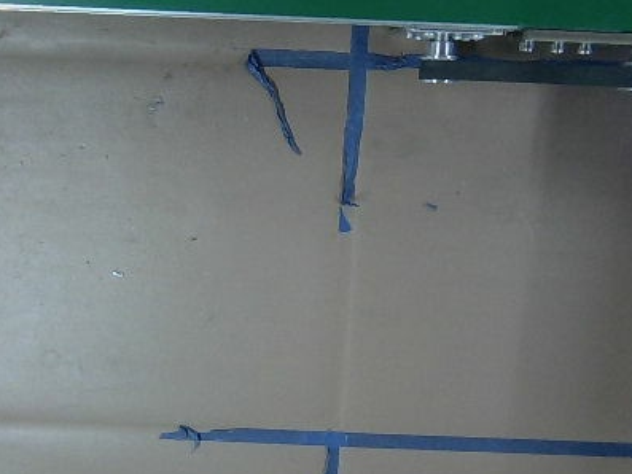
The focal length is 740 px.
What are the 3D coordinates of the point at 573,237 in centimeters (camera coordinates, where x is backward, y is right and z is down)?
(-46.3, 15.8, 0.1)

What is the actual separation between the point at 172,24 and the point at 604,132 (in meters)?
0.262

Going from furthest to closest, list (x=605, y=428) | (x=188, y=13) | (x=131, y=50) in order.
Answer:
(x=605, y=428), (x=131, y=50), (x=188, y=13)

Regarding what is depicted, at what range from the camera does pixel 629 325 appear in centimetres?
47.6

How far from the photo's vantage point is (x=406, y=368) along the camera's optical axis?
0.476 m

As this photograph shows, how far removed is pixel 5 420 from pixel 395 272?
10.66 inches

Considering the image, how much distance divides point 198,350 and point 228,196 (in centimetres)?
10.2

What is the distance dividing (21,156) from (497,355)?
32.0 cm

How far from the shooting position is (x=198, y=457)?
0.484 meters

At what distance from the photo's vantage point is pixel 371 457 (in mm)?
489

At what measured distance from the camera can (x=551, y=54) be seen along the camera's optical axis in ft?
1.252

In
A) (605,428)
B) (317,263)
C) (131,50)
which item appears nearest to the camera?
(131,50)

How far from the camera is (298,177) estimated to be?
0.448m

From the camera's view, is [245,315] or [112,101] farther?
[245,315]

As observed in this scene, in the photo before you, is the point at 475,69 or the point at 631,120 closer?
the point at 475,69

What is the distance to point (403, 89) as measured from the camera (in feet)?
1.444

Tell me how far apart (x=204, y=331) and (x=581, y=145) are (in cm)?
25.7

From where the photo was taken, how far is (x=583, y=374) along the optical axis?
18.98 inches

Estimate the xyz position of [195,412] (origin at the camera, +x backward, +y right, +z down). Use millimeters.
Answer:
(-477, -79, 114)

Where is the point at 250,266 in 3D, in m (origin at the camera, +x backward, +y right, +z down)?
(-0.459, -0.041, 0.018)

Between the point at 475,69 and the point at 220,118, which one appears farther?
the point at 220,118

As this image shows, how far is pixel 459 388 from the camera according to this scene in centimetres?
48.1

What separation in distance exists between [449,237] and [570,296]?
0.281ft
